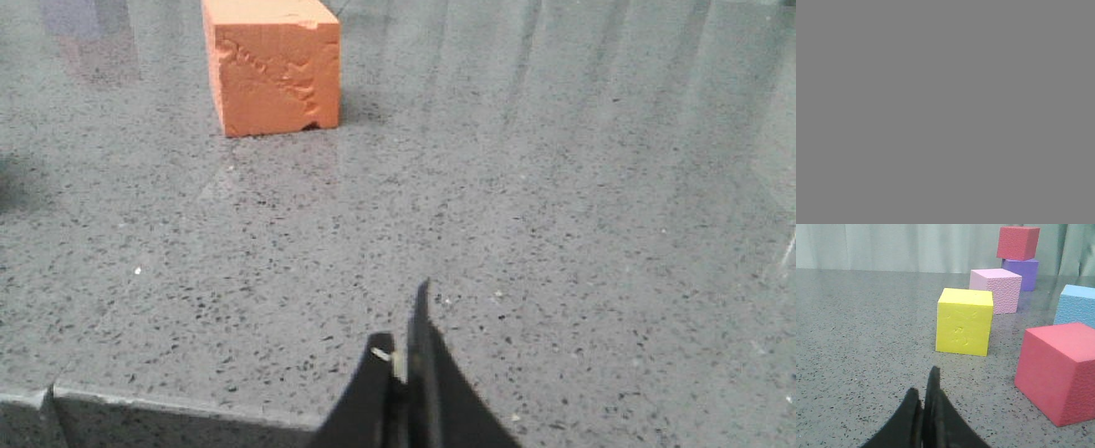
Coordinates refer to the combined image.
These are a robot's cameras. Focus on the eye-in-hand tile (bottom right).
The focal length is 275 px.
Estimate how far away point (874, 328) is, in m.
0.385
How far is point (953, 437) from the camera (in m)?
0.080
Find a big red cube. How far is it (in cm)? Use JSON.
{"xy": [1067, 371], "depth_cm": 20.2}
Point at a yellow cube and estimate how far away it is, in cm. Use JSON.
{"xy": [965, 321], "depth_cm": 30.4}
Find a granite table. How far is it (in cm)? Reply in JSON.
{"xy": [833, 336], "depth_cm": 35.9}
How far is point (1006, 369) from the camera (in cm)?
29.4
